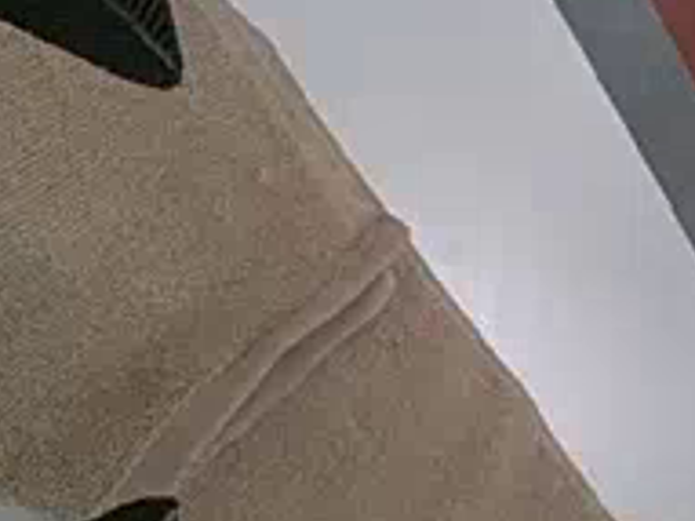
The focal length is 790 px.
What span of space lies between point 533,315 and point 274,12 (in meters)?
0.189

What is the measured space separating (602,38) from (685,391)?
1557mm

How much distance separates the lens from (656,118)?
1.919m

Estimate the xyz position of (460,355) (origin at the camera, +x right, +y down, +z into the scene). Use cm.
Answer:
(5.3, 4.4, 36.2)

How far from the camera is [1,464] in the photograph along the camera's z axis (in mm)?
252

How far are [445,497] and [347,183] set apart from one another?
5.65 inches

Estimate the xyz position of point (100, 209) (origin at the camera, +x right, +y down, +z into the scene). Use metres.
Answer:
(-0.079, -0.016, 0.277)

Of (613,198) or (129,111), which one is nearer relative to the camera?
(129,111)

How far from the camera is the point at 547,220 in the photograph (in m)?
0.416

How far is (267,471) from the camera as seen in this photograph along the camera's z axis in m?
0.300

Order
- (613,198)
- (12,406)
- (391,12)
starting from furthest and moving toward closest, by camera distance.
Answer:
(613,198), (391,12), (12,406)

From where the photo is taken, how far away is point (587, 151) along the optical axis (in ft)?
1.465

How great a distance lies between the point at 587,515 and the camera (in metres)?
0.386

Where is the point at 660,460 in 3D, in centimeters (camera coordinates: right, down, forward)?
(18.5, 11.9, 43.9)

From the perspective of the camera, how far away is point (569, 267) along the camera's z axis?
0.420 metres

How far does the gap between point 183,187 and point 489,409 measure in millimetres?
171

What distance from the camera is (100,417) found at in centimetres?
26.4

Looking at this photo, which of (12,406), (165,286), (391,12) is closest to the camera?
(12,406)

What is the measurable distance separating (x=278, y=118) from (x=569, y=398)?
0.210 meters

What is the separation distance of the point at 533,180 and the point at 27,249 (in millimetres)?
251

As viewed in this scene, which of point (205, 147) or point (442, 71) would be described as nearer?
point (205, 147)

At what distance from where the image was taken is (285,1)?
1.140 ft

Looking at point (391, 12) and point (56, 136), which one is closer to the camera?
point (56, 136)
